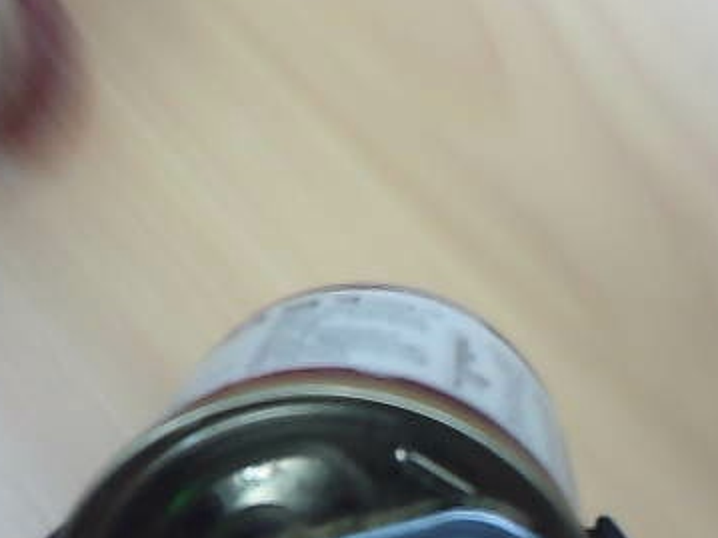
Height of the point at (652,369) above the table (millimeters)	0
